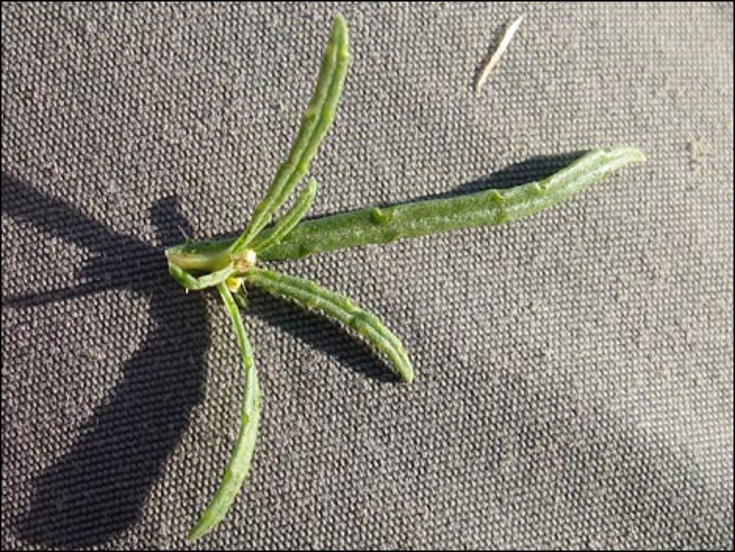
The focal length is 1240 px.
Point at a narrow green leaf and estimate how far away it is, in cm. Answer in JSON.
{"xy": [243, 433], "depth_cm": 11.1}
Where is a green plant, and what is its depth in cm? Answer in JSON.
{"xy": [335, 236], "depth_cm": 11.5}
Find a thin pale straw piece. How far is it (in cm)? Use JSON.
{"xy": [498, 53], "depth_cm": 12.5}
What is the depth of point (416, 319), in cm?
12.1
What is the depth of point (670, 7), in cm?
12.9
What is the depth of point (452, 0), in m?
0.126
